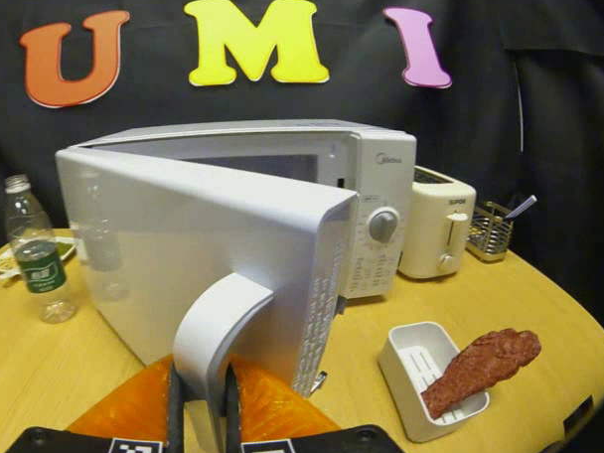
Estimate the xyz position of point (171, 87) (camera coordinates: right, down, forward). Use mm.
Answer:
(-280, -368, 621)

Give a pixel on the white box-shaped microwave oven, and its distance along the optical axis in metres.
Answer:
(274, 219), 0.107 metres

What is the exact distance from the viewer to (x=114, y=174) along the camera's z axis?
6.60 inches

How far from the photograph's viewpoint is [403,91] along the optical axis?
2.506 ft

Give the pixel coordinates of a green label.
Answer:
(38, 252)

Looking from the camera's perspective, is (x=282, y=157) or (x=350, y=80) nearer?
(x=282, y=157)

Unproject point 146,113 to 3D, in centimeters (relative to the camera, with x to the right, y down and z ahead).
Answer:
(-34.0, -29.9, 61.9)

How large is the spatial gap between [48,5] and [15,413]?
3.225 feet

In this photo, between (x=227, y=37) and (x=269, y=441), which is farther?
(x=227, y=37)

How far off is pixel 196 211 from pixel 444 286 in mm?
447

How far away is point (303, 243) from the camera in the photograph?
104mm

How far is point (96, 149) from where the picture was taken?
0.248 m

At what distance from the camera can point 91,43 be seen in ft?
1.682

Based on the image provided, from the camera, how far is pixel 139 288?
0.192m

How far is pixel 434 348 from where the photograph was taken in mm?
303

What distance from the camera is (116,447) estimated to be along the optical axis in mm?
52

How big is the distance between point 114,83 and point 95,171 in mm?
576

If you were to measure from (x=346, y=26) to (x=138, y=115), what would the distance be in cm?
60.3

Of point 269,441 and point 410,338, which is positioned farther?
point 410,338
